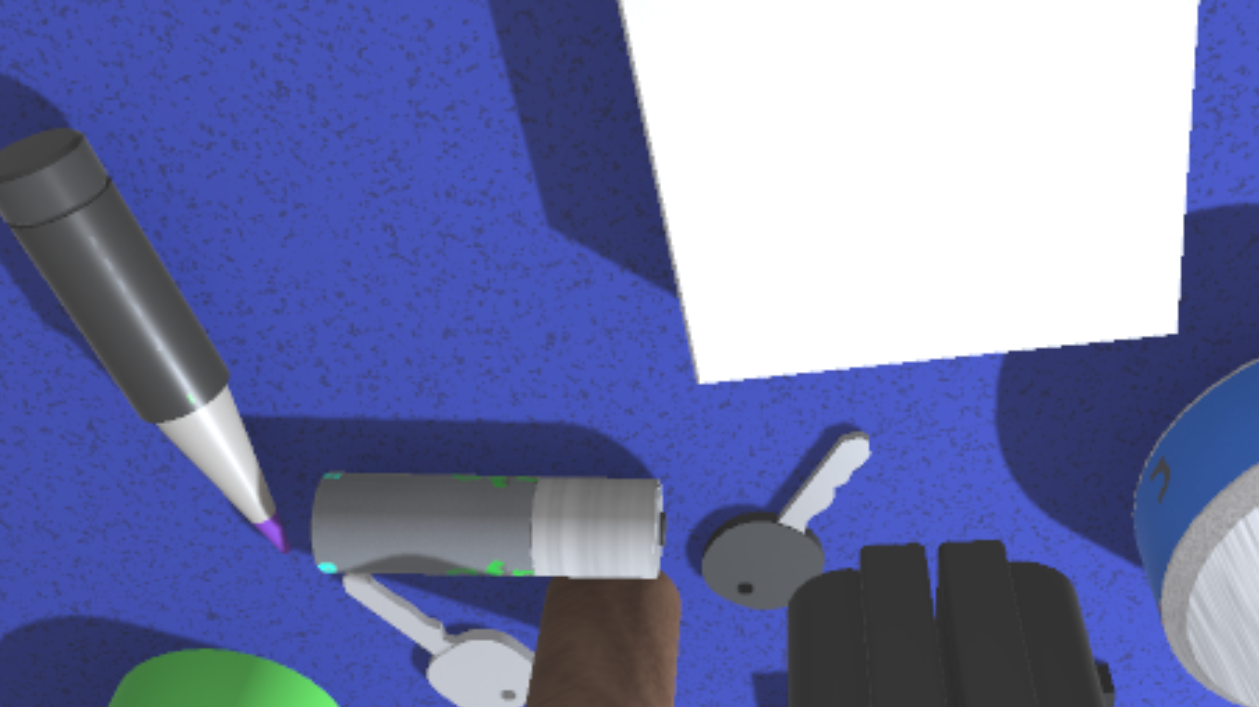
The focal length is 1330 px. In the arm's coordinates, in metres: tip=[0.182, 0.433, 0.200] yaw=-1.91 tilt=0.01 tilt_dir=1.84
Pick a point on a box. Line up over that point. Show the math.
Box: at (912, 123)
Spot straight below the gripper: (863, 114)
Offset right in the picture ≈ 0.008 m
Offset up in the picture ≈ -0.002 m
Picture right, in the arm's axes = (cos(yaw), sin(yaw)) = (cos(-1.91), sin(-1.91)) = (-0.333, -0.943)
Picture up, in the arm's axes = (-sin(yaw), cos(yaw)) = (0.943, -0.333)
Move = offset right × picture right + offset up × picture up = 0.008 × (-0.333, -0.943) + (-0.002) × (0.943, -0.333) = (-0.005, -0.007) m
New position = tip + move = (0.182, 0.433) + (-0.005, -0.007) = (0.177, 0.426) m
Length of the move = √((-0.005)² + (-0.007)²) = 0.009 m
Lined up to begin with (within 0.02 m)? 0.009 < 0.02, so yes
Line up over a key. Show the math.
Key: at (778, 538)
Spot straight below the gripper: (863, 114)
Offset right in the picture ≈ -0.019 m
Offset up in the picture ≈ -0.111 m
Picture right, in the arm's axes = (cos(yaw), sin(yaw)) = (cos(-1.91), sin(-1.91)) = (-0.333, -0.943)
Picture up, in the arm's axes = (-sin(yaw), cos(yaw)) = (0.943, -0.333)
Move = offset right × picture right + offset up × picture up = -0.019 × (-0.333, -0.943) + (-0.111) × (0.943, -0.333) = (-0.098, 0.055) m
New position = tip + move = (0.182, 0.433) + (-0.098, 0.055) = (0.084, 0.488) m
Length of the move = √((-0.098)² + 0.055²) = 0.112 m
Lined up to begin with (within 0.02 m)? 0.112 ≥ 0.02, so no
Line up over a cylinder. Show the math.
Cylinder: at (600, 700)
Spot straight below the gripper: (863, 114)
Offset right in the picture ≈ -0.056 m
Offset up in the picture ≈ -0.116 m
Picture right, in the arm's axes = (cos(yaw), sin(yaw)) = (cos(-1.91), sin(-1.91)) = (-0.333, -0.943)
Picture up, in the arm's axes = (-sin(yaw), cos(yaw)) = (0.943, -0.333)
Move = offset right × picture right + offset up × picture up = -0.056 × (-0.333, -0.943) + (-0.116) × (0.943, -0.333) = (-0.091, 0.091) m
New position = tip + move = (0.182, 0.433) + (-0.091, 0.091) = (0.091, 0.524) m
Length of the move = √((-0.091)² + 0.091²) = 0.129 m
Lined up to begin with (within 0.02 m)? 0.129 ≥ 0.02, so no
